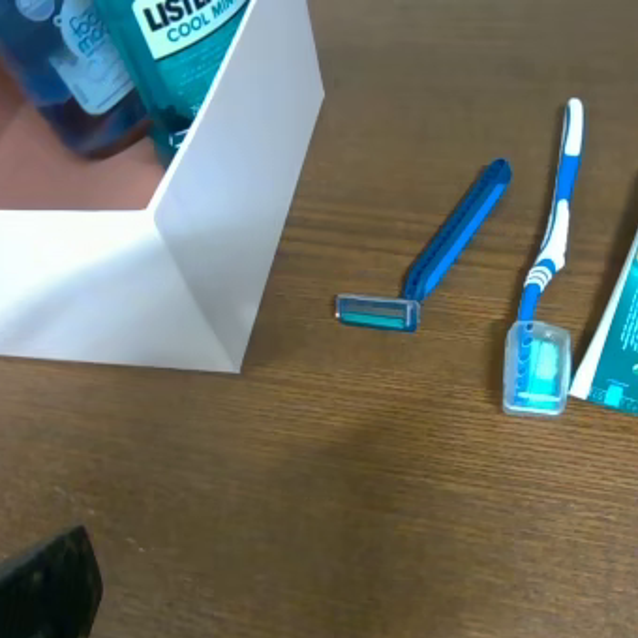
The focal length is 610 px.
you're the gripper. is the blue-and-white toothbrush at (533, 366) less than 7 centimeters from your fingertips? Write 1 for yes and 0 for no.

0

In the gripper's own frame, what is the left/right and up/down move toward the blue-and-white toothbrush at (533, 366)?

right 54 millimeters, down 36 millimeters

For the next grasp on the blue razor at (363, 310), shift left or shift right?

left

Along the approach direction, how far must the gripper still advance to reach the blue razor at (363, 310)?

171 millimeters

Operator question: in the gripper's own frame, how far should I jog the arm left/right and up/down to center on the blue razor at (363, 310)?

left 12 millimeters, down 28 millimeters

